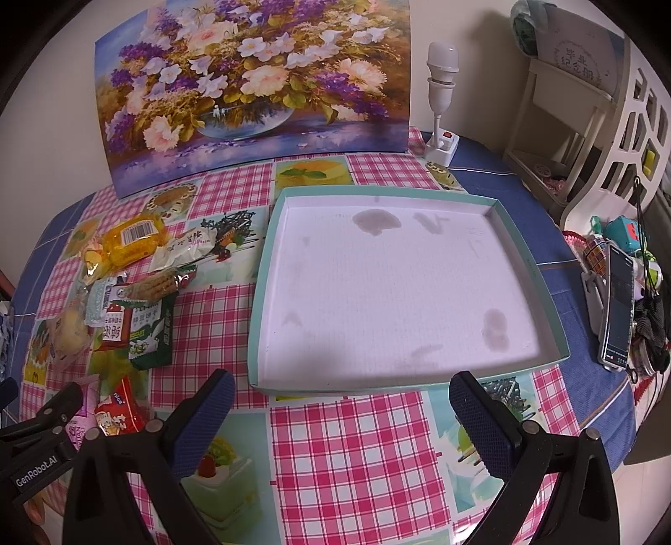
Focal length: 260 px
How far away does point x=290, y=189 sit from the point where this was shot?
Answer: 284 mm
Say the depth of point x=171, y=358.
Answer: 201 mm
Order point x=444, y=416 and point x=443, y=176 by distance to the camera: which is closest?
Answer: Point x=444, y=416
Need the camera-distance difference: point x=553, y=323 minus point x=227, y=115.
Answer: -118 mm
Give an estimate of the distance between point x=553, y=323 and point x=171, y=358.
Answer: 382 mm
